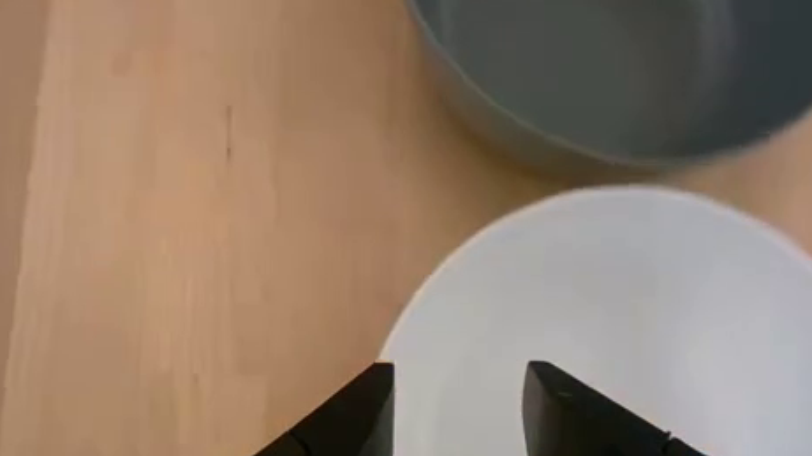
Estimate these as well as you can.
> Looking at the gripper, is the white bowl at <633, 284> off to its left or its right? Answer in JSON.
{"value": "right"}
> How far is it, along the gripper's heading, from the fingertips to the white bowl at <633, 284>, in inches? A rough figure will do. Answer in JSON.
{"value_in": 4}
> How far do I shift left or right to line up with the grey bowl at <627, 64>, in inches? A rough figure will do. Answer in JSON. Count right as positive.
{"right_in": 3}
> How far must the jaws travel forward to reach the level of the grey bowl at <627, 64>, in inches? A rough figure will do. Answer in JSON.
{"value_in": 6}
